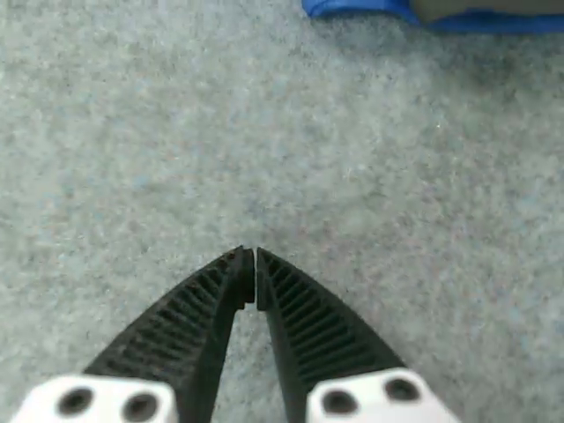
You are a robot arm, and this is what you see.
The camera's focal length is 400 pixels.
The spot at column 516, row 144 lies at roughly 144mm from the camera.
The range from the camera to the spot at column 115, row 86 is 140mm.
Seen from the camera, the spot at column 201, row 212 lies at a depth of 137mm.
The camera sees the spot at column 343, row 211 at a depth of 140mm.
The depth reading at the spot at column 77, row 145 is 137mm.
